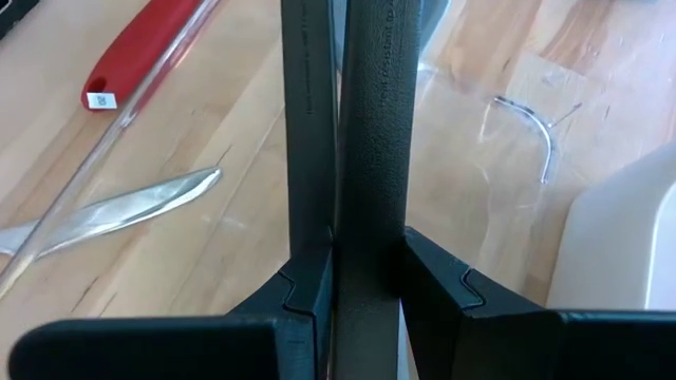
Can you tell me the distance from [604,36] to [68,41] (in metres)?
0.33

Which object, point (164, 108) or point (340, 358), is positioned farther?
point (164, 108)

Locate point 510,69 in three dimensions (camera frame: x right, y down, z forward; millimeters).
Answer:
(105, -70, 205)

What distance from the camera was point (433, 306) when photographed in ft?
0.24

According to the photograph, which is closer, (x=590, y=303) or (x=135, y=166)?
(x=590, y=303)

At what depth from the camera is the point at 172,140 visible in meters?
0.18

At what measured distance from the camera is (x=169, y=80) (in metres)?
0.19

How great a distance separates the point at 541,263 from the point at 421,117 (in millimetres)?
97

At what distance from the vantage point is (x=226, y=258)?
0.17 meters

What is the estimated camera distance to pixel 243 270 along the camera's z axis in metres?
0.16

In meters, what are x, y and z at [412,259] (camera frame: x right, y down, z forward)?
(0.019, 0.018, 0.086)

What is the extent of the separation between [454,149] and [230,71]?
0.438 feet

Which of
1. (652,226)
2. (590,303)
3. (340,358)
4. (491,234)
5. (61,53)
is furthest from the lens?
(61,53)

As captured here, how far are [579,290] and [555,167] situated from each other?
69 mm

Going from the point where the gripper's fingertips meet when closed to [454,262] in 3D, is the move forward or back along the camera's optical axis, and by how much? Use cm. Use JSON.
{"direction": "back", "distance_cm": 3.0}

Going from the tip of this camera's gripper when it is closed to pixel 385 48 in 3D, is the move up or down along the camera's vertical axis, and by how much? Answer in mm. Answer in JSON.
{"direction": "up", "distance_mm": 53}

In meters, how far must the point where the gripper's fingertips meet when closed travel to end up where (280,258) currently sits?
0.07

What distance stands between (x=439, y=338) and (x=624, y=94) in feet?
0.71

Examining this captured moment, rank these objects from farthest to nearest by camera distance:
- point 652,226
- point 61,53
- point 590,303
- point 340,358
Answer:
1. point 61,53
2. point 590,303
3. point 652,226
4. point 340,358

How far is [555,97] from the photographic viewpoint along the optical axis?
200 mm

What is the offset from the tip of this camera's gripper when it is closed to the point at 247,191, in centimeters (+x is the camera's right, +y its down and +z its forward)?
(-5.6, -1.6, 6.7)

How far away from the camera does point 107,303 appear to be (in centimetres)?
15.8

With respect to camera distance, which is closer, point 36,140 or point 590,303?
point 590,303

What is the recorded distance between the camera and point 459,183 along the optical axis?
0.596 feet

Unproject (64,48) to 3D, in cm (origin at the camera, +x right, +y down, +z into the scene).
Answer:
(-15.7, -8.0, 19.7)

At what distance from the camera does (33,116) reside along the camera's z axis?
0.601 feet

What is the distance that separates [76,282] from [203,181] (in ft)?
0.24
